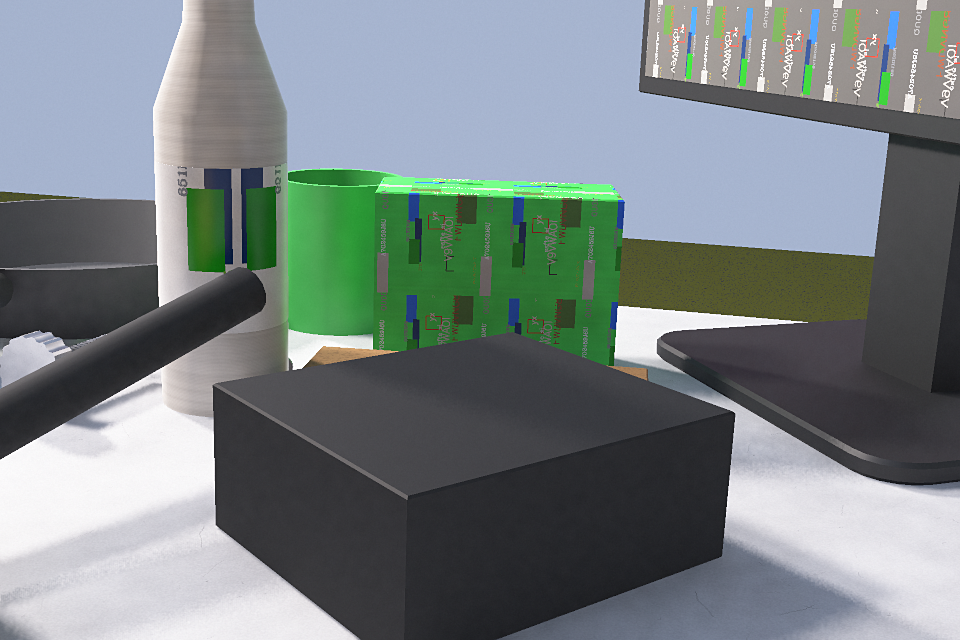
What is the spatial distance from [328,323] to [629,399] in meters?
0.306

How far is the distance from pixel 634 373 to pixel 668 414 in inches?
6.57

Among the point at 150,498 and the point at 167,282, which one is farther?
the point at 167,282

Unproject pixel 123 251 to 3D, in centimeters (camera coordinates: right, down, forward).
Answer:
(-25.3, -4.9, 84.8)

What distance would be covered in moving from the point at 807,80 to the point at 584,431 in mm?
353

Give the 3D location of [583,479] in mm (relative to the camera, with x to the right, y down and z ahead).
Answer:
(32, 50, 374)

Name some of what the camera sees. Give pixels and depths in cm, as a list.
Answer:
- mug [331,250]: 68.2 cm

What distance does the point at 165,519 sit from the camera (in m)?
0.442

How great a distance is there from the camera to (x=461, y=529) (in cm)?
34.6

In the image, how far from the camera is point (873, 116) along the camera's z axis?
0.611 m

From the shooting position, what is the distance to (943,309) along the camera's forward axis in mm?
585

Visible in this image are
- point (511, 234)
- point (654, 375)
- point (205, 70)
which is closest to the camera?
point (205, 70)

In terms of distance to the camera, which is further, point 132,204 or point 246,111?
point 132,204

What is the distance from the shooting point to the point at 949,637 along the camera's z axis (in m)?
0.378

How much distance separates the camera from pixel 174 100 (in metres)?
0.522

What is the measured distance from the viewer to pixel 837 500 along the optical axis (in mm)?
483

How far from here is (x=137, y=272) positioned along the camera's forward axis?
0.653 m

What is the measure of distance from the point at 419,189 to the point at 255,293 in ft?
0.430
